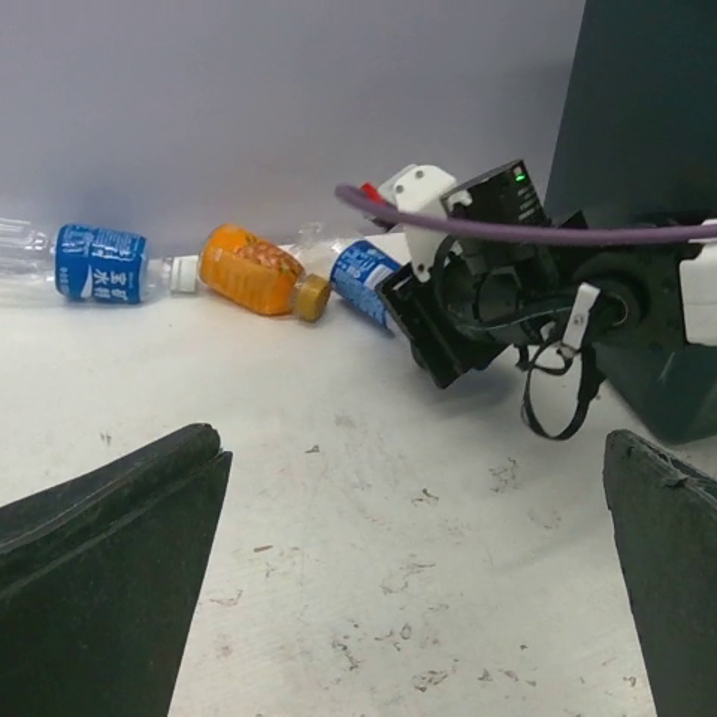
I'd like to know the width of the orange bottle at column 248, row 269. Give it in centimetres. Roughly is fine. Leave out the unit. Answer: 6
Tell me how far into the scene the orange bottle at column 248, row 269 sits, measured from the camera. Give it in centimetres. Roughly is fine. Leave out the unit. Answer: 59
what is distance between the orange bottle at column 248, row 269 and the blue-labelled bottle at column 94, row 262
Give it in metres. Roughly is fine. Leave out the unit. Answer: 0.13
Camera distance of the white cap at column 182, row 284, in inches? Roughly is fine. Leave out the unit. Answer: 24
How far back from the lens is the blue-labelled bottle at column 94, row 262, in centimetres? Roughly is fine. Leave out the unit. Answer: 56
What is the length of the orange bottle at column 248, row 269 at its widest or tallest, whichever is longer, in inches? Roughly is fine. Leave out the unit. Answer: 5
